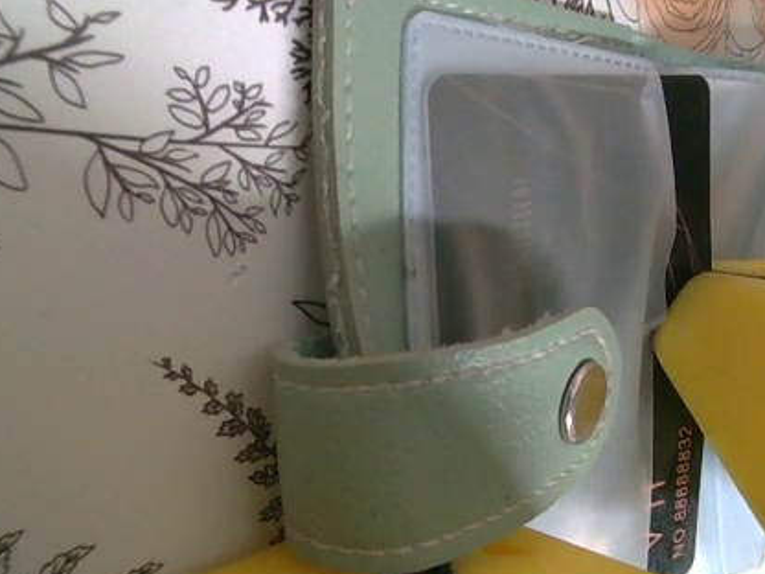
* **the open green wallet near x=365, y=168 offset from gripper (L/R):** 0.6 centimetres to the left
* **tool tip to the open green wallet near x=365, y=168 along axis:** 0.6 centimetres
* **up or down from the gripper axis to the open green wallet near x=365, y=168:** up
